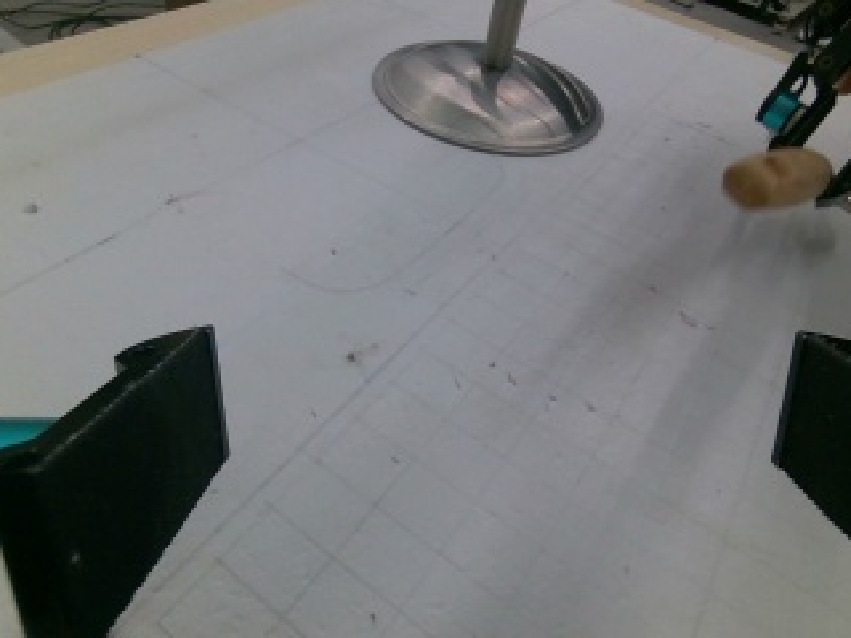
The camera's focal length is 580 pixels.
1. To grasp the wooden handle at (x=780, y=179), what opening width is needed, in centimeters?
2.5 cm.
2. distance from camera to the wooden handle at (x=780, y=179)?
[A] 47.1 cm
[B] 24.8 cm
B
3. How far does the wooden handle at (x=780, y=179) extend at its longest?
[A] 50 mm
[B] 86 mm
A
